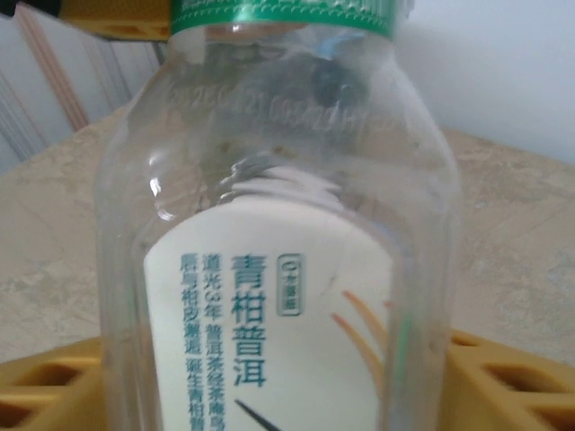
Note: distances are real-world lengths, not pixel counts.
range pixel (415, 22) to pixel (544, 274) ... 15.6 in
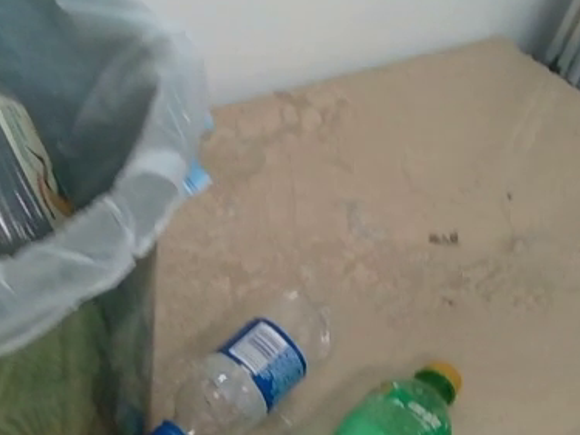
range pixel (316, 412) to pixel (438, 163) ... 12.8 in
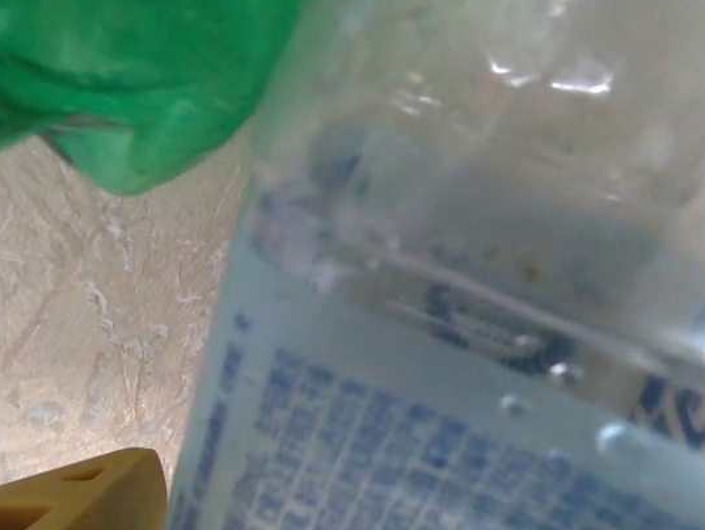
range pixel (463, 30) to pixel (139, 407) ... 4.1 in
